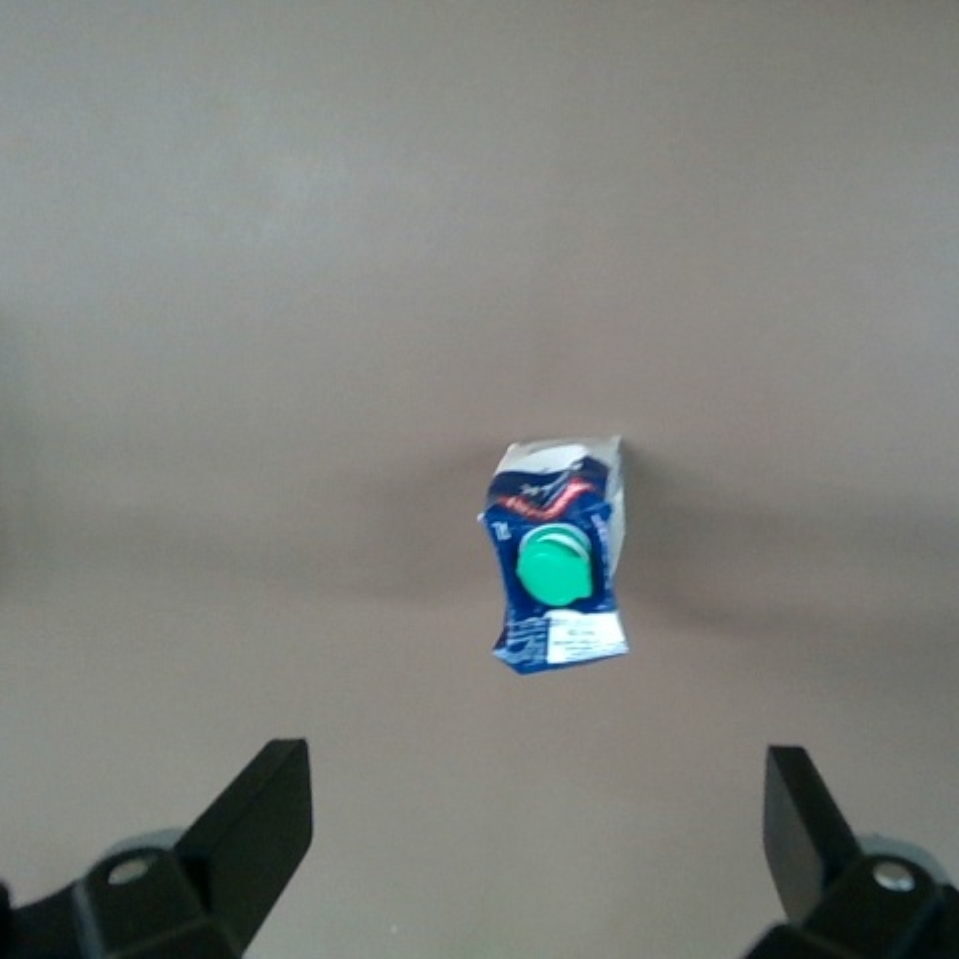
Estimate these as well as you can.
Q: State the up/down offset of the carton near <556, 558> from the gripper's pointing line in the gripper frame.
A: 0.7 cm up.
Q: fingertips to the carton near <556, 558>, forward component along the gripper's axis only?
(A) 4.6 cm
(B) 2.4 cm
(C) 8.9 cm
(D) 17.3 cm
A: D
